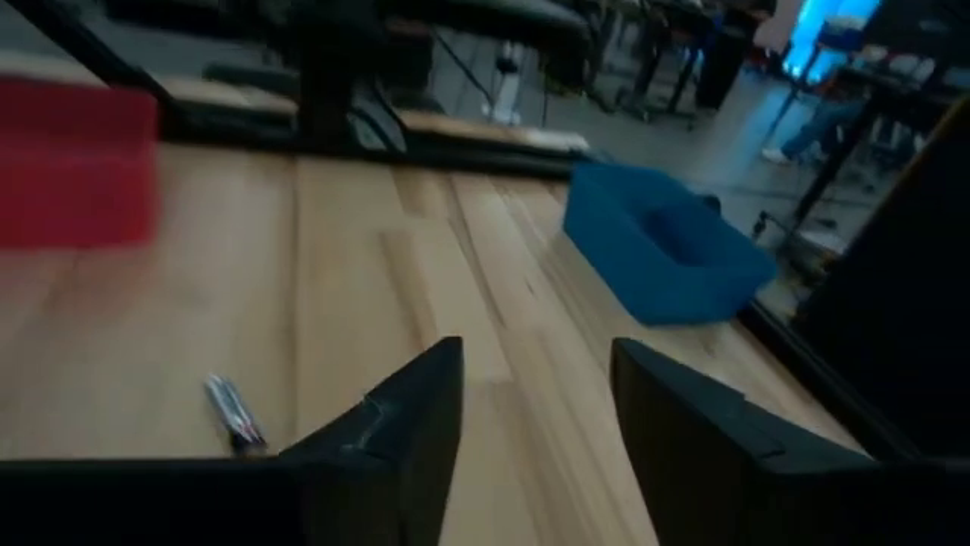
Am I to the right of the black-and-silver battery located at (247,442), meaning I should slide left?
Yes
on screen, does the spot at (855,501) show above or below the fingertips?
In the image, the spot at (855,501) is below the fingertips.
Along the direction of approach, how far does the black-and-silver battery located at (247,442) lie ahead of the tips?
It's 0.094 m.
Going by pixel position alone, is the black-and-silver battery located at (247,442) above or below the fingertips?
In the camera image, the black-and-silver battery located at (247,442) is below the fingertips.
